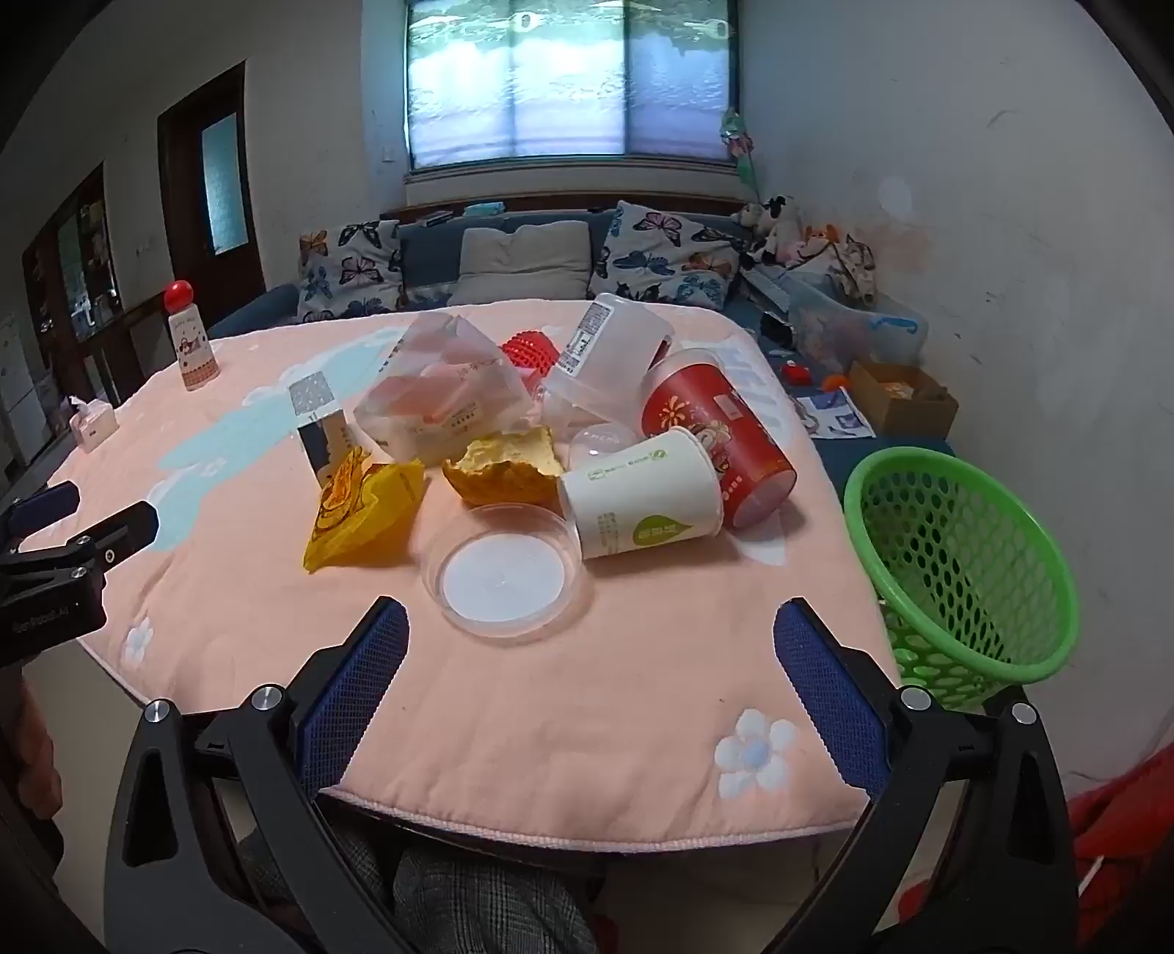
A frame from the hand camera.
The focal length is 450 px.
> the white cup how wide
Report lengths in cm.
Around 6.0 centimetres
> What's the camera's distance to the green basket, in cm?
Around 37.3 centimetres
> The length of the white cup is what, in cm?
Around 8.8 centimetres
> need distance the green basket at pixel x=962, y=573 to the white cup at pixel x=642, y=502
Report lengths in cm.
Around 42.2 centimetres
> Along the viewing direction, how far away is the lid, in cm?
Around 26.6 centimetres
